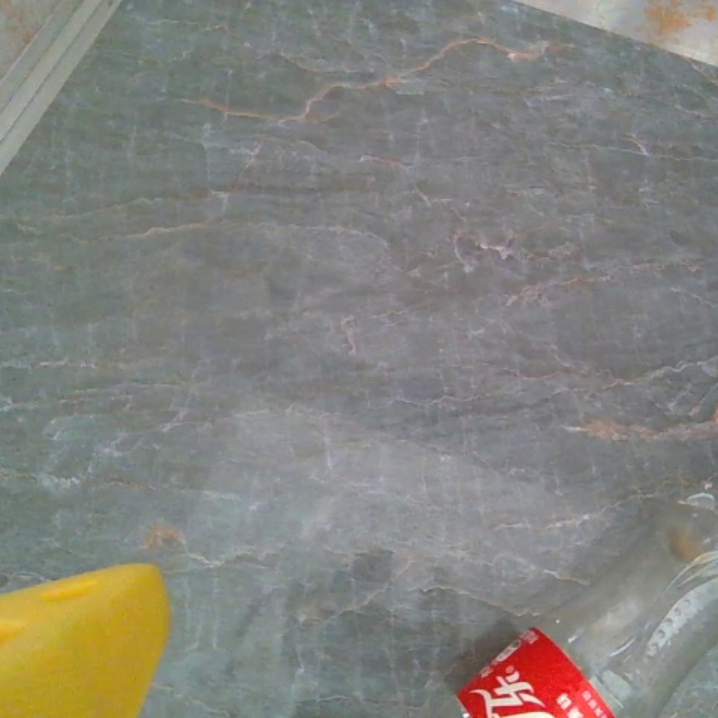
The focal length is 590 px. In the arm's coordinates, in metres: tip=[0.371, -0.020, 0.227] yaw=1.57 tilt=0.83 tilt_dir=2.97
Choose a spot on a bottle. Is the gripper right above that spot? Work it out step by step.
Bottle: at (611, 654)
Where the gripper would land: (381, 584)
Offset right in the image ≈ 0.102 m
Offset up in the image ≈ -0.031 m
Image right, in the arm's axes = (cos(yaw), sin(yaw)) = (cos(1.57), sin(1.57)) = (0.001, 1.000)
Image up, in the arm's axes = (-sin(yaw), cos(yaw)) = (-1.000, 0.001)
Move = offset right * image right + offset up * image up = 0.102 * (0.001, 1.000) + (-0.031) * (-1.000, 0.001) = (0.031, 0.102) m
Goal = tip + move = (0.371, -0.020) + (0.031, 0.102) = (0.402, 0.082) m
Distance to move = sqrt(0.031^2 + 0.102^2) = 0.107 m
Lined up (within 0.02 m)? 0.107 >= 0.02, so no
